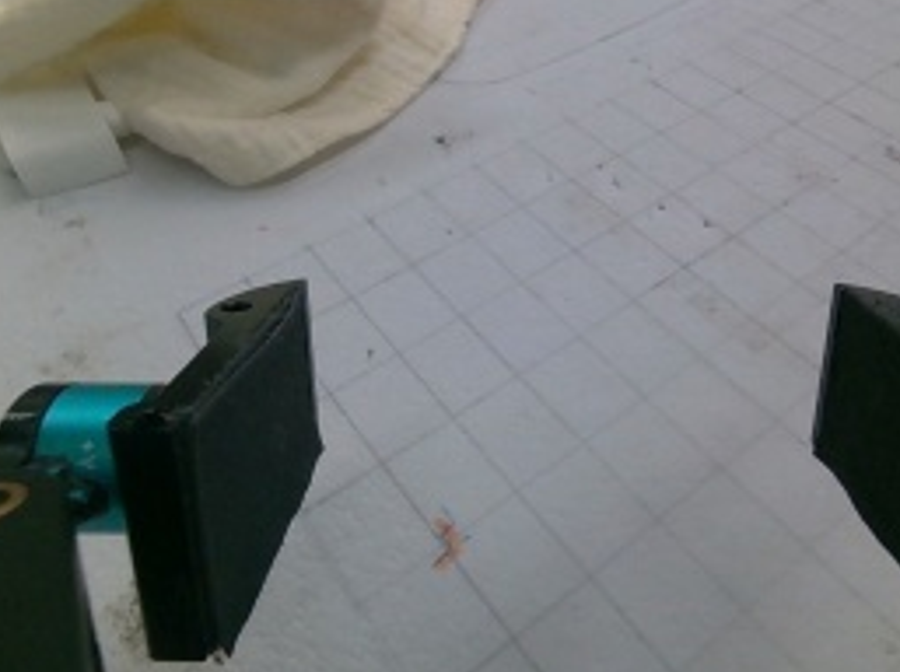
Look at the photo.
If the camera pans right, will the cloth near x=215, y=22 drift toward the middle of the frame? -> No.
Where should a robot be, left or right of the small white tag near x=54, y=141, to push it away from the side edge of the picture it's nearest? -> Left.
